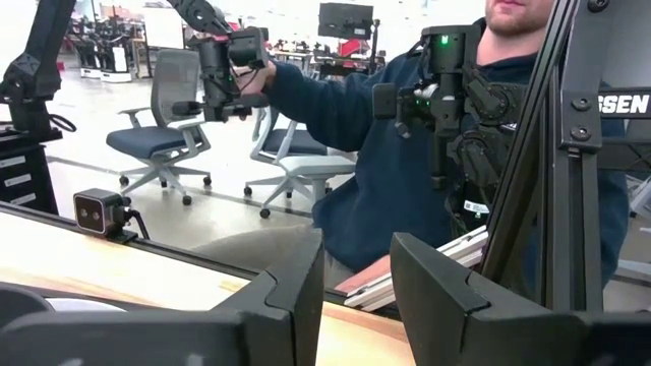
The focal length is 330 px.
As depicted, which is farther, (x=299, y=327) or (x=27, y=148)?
(x=27, y=148)

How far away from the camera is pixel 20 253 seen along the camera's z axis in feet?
1.217

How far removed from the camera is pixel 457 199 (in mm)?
518

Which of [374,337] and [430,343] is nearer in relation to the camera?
[430,343]

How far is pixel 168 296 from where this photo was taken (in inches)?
13.45

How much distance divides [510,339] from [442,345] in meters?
0.024

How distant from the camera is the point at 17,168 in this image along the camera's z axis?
0.674m

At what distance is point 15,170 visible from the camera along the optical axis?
0.670 m

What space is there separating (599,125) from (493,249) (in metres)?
0.122

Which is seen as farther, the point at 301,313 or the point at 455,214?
the point at 455,214

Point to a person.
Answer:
(408, 174)

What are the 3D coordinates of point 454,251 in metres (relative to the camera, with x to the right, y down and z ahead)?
(0.118, 0.061, 0.307)

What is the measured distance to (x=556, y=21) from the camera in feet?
0.677

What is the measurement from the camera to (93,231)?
1.345ft

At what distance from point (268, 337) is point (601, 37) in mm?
242

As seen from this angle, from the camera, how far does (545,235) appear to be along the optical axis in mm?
175

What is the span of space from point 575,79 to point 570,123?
28mm

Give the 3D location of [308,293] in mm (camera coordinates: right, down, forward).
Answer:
(-4, 23, 72)
